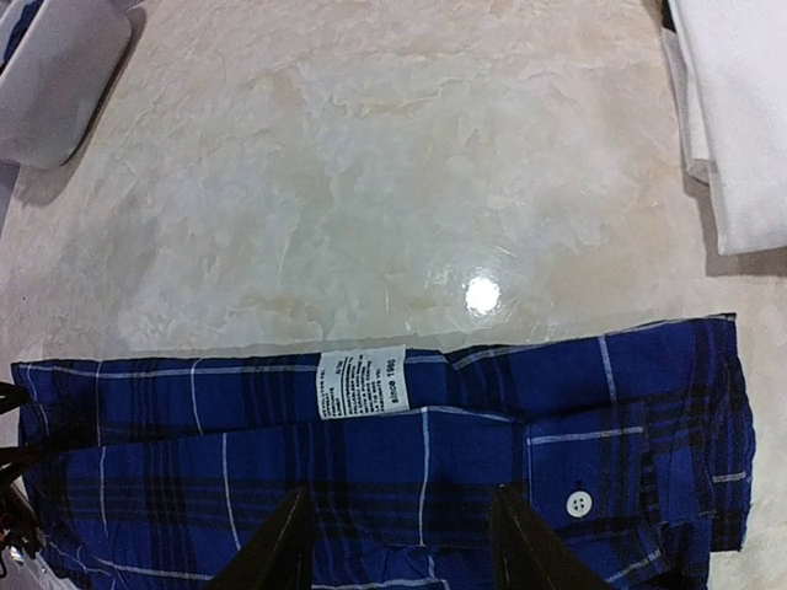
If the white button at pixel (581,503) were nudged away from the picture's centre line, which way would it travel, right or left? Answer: right
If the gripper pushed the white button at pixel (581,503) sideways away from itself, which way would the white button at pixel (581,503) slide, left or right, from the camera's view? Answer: right
